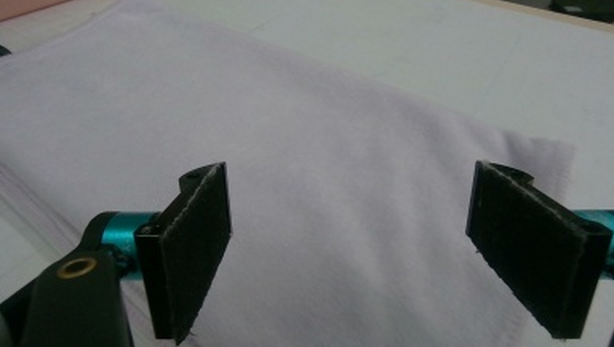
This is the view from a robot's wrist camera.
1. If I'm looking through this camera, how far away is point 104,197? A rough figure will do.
Approx. 0.19 m.
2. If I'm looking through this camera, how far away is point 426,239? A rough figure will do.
Approx. 0.17 m.
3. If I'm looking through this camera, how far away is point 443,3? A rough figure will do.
Approx. 0.35 m.
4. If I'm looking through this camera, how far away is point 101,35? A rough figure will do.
Approx. 0.32 m.
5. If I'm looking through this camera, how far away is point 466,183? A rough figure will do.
Approx. 0.19 m.
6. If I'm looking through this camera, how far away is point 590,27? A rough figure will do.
Approx. 0.32 m.
